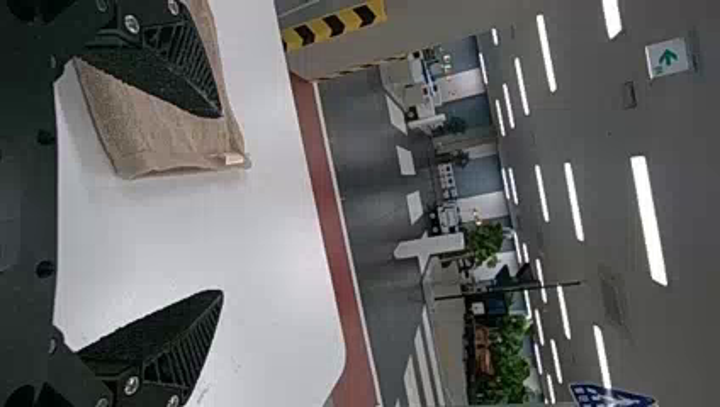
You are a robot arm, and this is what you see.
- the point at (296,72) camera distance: 2.7 metres
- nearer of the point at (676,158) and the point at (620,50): the point at (676,158)
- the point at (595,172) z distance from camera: 4.6 metres
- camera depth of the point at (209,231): 0.4 metres
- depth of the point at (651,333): 3.9 metres
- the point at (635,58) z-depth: 3.2 metres
